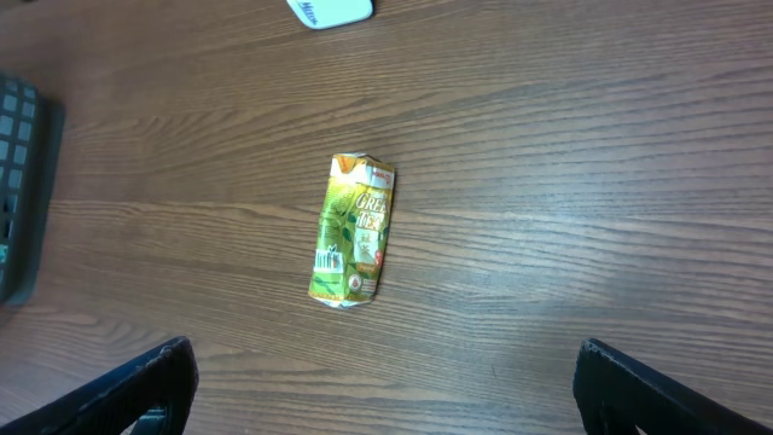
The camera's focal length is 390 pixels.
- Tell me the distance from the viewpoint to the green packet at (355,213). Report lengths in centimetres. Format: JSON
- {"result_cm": 35.4}
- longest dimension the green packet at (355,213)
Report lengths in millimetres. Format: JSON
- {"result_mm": 134}
